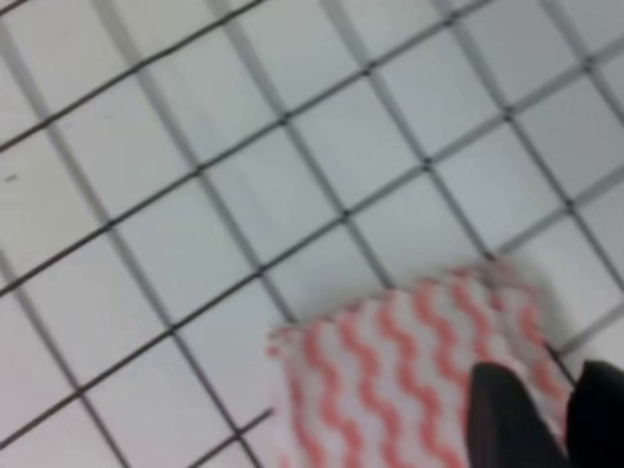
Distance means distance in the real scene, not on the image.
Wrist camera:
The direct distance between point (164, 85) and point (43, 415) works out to 13.2 centimeters.
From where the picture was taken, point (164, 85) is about 23.2 centimeters away.
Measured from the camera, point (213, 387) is 22.3 centimeters away.
